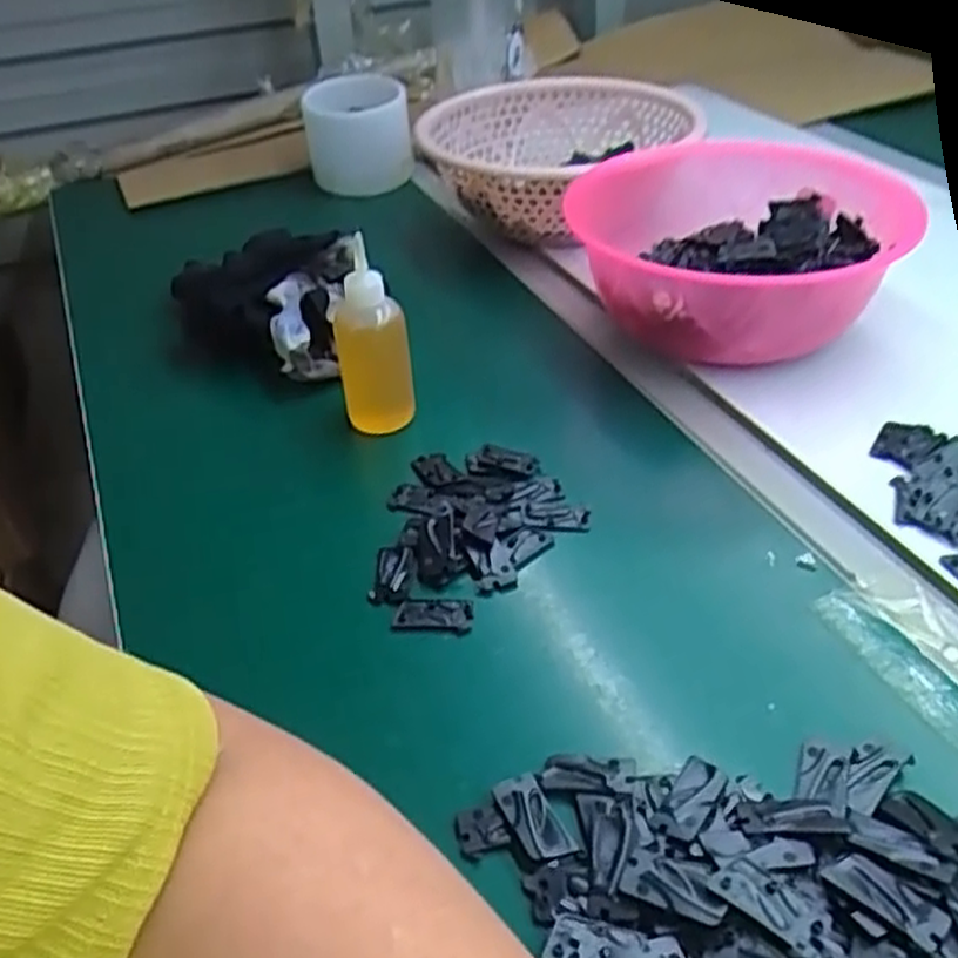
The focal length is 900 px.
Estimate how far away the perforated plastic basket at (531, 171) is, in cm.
66.4
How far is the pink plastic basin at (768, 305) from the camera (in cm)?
52.7
